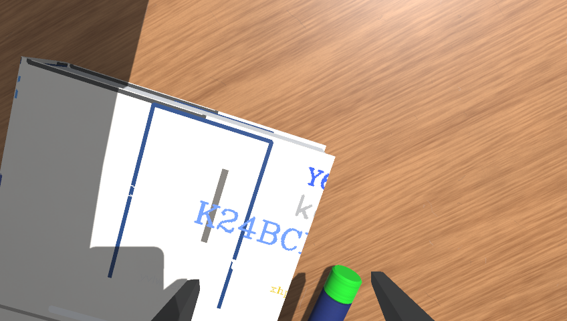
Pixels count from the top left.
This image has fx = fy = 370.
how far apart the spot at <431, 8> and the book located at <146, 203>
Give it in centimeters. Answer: 16.2cm or so.
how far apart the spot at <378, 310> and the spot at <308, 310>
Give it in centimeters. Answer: 4.0cm or so.
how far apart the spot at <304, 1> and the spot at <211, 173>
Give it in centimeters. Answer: 9.4cm or so.
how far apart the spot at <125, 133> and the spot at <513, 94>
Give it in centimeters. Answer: 18.8cm or so.
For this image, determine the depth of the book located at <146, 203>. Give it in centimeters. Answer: That's 16.2cm.
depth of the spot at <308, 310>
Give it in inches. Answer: 8.2in or so.
